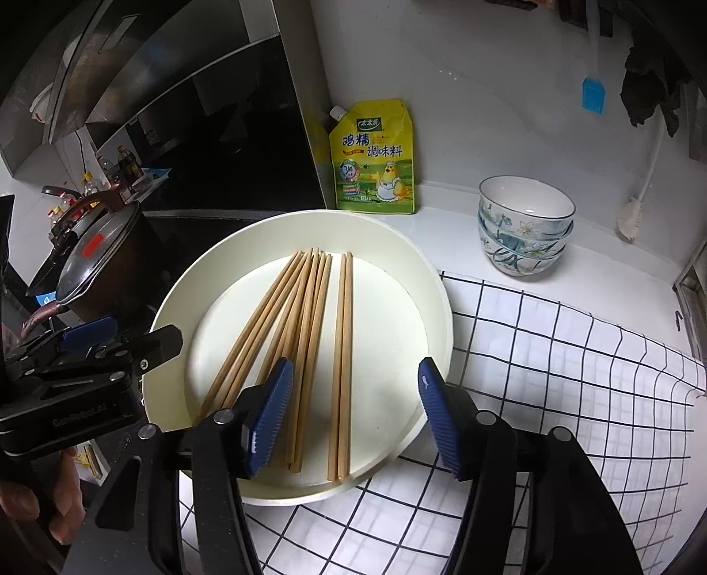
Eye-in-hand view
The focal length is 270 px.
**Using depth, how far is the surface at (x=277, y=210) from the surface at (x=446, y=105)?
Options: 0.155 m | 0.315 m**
0.315 m

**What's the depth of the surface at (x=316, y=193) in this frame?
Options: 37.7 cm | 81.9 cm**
37.7 cm

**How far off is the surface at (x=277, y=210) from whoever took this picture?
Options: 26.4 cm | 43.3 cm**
43.3 cm

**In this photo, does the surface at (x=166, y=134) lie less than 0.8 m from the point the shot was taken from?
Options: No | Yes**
Yes

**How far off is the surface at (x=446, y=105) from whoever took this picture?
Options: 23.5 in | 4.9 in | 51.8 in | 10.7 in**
10.7 in

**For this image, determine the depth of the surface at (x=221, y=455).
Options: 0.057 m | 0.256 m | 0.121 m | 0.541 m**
0.057 m

